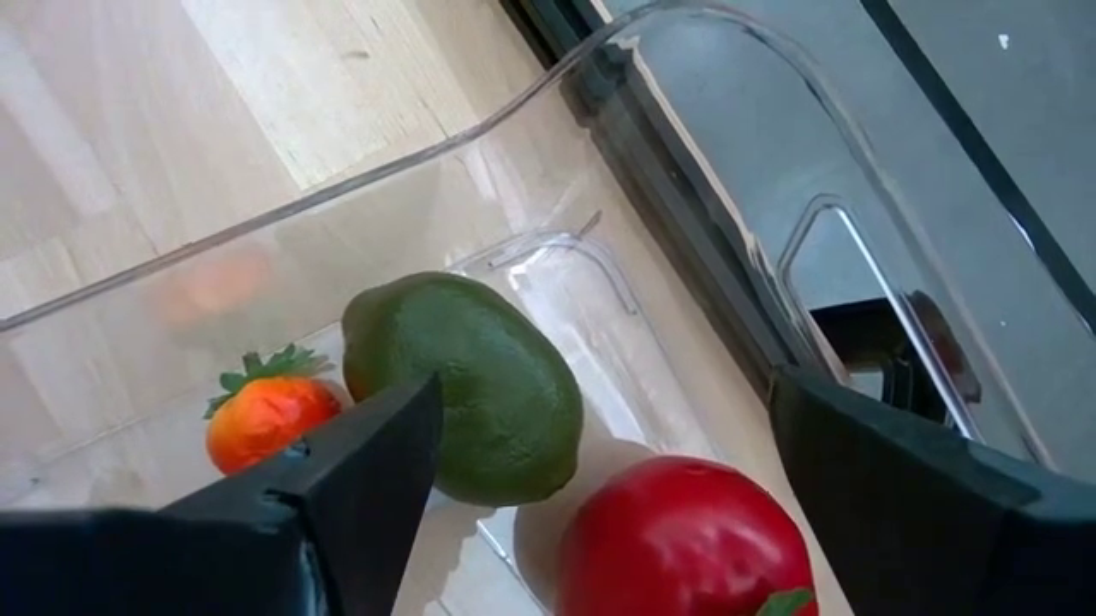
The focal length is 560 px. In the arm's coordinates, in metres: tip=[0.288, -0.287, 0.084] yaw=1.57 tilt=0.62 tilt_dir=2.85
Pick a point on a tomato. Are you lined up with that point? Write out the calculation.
Tomato: at (687, 539)
Spot straight below the gripper: (571, 410)
Error right in the image ≈ 0.025 m
Error up in the image ≈ -0.029 m
Image right, in the arm's axes = (cos(yaw), sin(yaw)) = (cos(1.57), sin(1.57)) = (0.001, 1.000)
Image up, in the arm's axes = (-sin(yaw), cos(yaw)) = (-1.000, 0.001)
Move = error right · image right + error up · image up = 0.025 · (0.001, 1.000) + (-0.029) · (-1.000, 0.001) = (0.029, 0.025) m
Target = tip + move = (0.288, -0.287) + (0.029, 0.025) = (0.317, -0.262) m
Length of the move = √(0.029² + 0.025²) = 0.038 m
Lined up (within 0.02 m)? 0.038 ≥ 0.02, so no
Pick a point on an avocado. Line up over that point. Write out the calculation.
Avocado: at (463, 385)
Spot straight below the gripper: (571, 410)
Error right in the image ≈ -0.026 m
Error up in the image ≈ 0.005 m
Image right, in the arm's axes = (cos(yaw), sin(yaw)) = (cos(1.57), sin(1.57)) = (0.001, 1.000)
Image up, in the arm's axes = (-sin(yaw), cos(yaw)) = (-1.000, 0.001)
Move = error right · image right + error up · image up = -0.026 · (0.001, 1.000) + 0.005 · (-1.000, 0.001) = (-0.005, -0.026) m
Target = tip + move = (0.288, -0.287) + (-0.005, -0.026) = (0.283, -0.313) m
Length of the move = √((-0.005)² + (-0.026)²) = 0.026 m
Lined up to begin with (within 0.02 m)? 0.026 ≥ 0.02, so no
